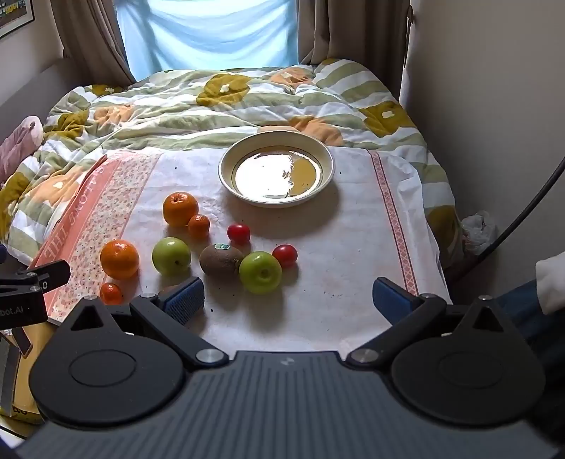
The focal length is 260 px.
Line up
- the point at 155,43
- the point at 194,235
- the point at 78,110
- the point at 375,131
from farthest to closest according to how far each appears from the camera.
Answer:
the point at 155,43 > the point at 78,110 > the point at 375,131 > the point at 194,235

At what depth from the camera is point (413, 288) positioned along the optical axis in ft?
1.068

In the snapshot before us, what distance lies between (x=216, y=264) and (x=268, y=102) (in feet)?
2.615

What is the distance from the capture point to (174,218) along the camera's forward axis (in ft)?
1.247

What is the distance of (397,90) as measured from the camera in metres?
1.341

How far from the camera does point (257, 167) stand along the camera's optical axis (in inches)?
18.98

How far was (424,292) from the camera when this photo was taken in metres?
0.314

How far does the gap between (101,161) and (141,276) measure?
14.84 inches

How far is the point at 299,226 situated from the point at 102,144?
40.43 inches

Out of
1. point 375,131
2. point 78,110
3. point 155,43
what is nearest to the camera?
point 375,131

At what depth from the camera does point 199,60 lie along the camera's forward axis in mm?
1419

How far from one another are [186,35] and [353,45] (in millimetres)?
1022

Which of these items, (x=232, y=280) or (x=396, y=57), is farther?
(x=396, y=57)

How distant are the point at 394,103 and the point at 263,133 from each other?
74.7 cm

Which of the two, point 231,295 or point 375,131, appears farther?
point 375,131

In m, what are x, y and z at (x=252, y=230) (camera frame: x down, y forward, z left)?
(0.020, 0.398, 0.051)

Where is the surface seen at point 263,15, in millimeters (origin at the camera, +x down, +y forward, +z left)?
(-1201, 1229, 129)

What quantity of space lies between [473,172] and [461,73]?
1.321 ft

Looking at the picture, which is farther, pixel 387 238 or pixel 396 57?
pixel 396 57

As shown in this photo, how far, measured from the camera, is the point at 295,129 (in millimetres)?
891

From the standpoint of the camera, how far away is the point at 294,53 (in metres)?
1.403

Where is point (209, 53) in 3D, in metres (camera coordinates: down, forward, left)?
(-1.040, 1.386, 0.482)

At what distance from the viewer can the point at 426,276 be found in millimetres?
317
